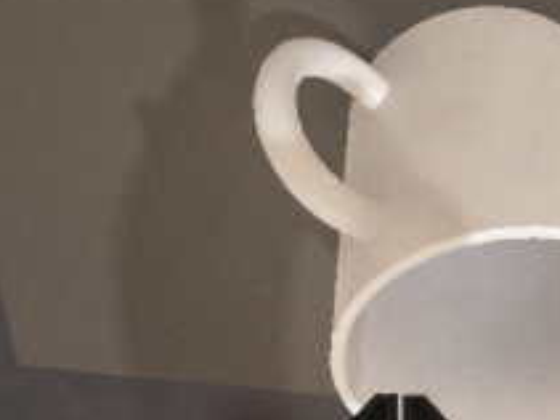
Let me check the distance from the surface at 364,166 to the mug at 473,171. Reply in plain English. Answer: Taking depth into account, the surface at 364,166 and the mug at 473,171 are 0.042 m apart.
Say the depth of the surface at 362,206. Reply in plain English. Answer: Relative to the camera, the surface at 362,206 sits at a depth of 0.180 m.
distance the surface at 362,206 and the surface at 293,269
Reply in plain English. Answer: The straight-line distance between the surface at 362,206 and the surface at 293,269 is 0.138 m.
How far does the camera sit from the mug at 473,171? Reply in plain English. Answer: The mug at 473,171 appears at a camera distance of 0.176 m.
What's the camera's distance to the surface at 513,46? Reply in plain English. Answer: Relative to the camera, the surface at 513,46 sits at a depth of 0.217 m.
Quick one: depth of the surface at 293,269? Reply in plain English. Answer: As far as I can tell, the surface at 293,269 is 0.315 m from the camera.
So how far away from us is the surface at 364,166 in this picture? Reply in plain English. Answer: The surface at 364,166 sits 0.212 m from the camera.
